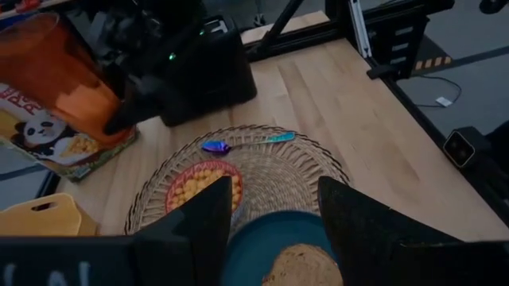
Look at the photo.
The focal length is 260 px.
The off-center distance of the placemat near x=281, y=168 from the gripper centerline is 3.3 centimeters to the right.
In image space, the end effector points at the plate near x=285, y=229 after moving down.
The arm's lateral step to align the jaws with the plate near x=285, y=229 is 3.0 centimeters to the right.
I need to move sideways to line up with the toast slice near x=305, y=267, and the move is 5.1 centimeters to the right.
The approach depth from the fingertips to the toast slice near x=305, y=267 is about 15.6 centimeters.
